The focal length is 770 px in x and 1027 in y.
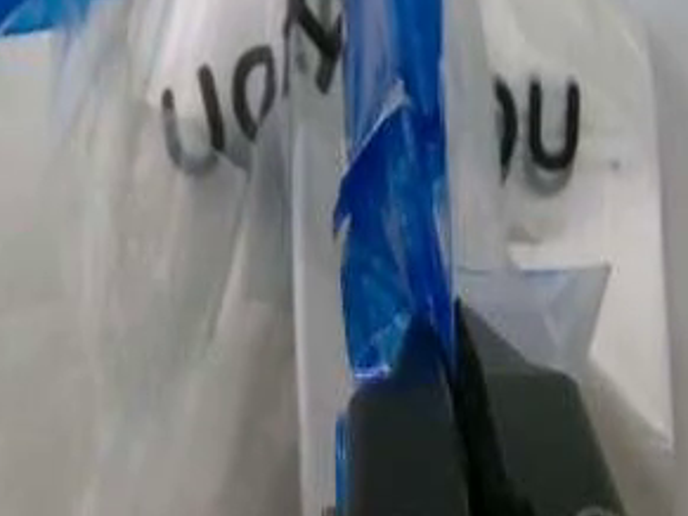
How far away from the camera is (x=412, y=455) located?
0.101m

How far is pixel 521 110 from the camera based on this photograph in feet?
1.196

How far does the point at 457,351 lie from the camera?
125mm

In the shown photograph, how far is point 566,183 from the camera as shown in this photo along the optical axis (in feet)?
1.198

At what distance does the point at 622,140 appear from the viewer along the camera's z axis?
1.208 ft

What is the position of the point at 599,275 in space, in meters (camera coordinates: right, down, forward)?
(0.120, 0.007, 0.357)

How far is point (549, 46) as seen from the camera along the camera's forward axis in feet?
1.221

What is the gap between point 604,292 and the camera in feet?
1.172

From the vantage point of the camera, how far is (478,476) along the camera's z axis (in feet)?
0.334

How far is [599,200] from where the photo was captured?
1.198 feet
